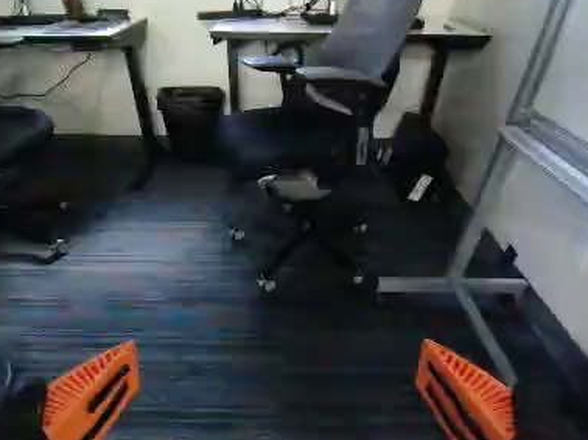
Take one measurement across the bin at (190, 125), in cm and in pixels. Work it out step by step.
True size ≈ 41.2 cm
Edge pixels: (190, 86), (190, 159)
Size in pixels = 159 - 86 = 73 px
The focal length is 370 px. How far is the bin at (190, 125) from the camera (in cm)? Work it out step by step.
Distance = focal length · true size / size in pixels = 370 · 41.2 / 73 = 208.8 cm
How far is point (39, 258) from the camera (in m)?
1.571
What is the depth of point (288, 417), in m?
1.039
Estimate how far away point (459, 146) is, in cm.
189.4
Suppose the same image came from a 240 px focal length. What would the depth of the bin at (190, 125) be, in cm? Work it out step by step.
Distance = focal length · true size / size in pixels = 240 · 41.2 / 73 = 135.5 cm
